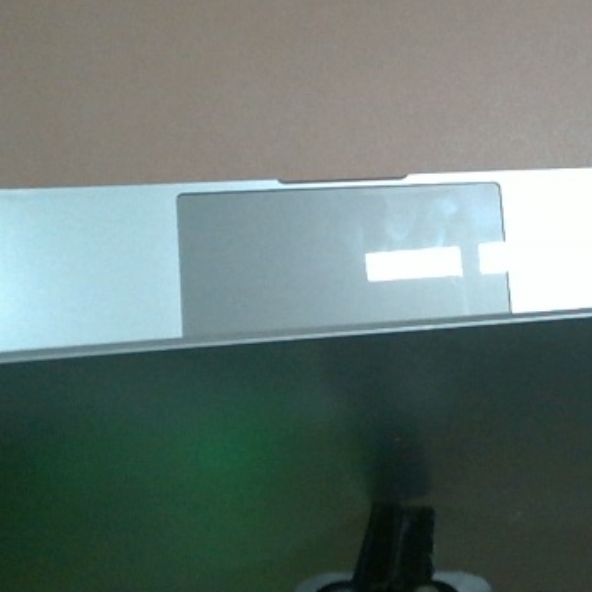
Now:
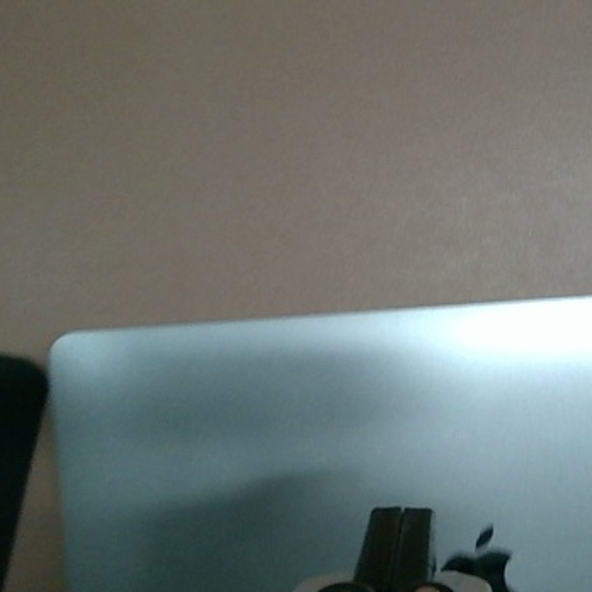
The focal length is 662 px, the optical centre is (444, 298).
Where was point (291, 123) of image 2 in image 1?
[197, 14]
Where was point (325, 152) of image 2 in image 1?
[228, 40]
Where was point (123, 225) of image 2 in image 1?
[32, 96]
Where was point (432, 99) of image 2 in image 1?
out of view
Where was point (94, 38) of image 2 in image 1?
out of view
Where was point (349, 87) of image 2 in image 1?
out of view
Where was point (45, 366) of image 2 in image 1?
out of view
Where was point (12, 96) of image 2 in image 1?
out of view
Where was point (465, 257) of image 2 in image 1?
[356, 138]
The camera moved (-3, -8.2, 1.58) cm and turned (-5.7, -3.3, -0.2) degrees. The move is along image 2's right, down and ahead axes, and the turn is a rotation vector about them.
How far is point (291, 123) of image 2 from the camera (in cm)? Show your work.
In image 1: (197, 14)
Lens distortion: small
Without the rotation = (197, 14) rotated by (5.7, 3.3, 0.2) degrees = (230, -62)
Shift in y = -62 - 123 = -185 px
Pixels from centre = -62 - 298 = -360 px
Depth = (focal length · move down - pixels from centre · move ahead) / shift = (662 · (-8.2) - (-360) · 1.58) / (-185) = (-5428.4 - (-568.8)) / (-185) = -4859.6 / (-185) = 26.3 cm
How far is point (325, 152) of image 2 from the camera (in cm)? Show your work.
In image 1: (228, 40)
Lens distortion: small
Without the rotation = (228, 40) rotated by (5.7, 3.3, 0.2) degrees = (262, -35)
Shift in y = -35 - 152 = -187 px
Pixels from centre = -35 - 298 = -333 px
Depth = (focal length · move down - pixels from centre · move ahead) / shift = (662 · (-8.2) - (-333) · 1.58) / (-187) = (-5428.4 - (-526.14)) / (-187) = -4902.26 / (-187) = 26.2 cm
